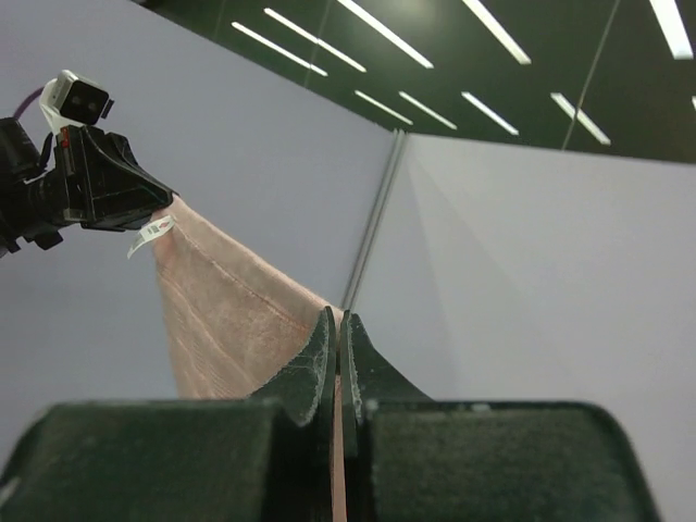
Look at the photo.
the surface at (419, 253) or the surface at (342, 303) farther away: surface at (342, 303)
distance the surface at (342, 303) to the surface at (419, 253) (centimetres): 29.2
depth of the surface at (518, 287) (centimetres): 86.5
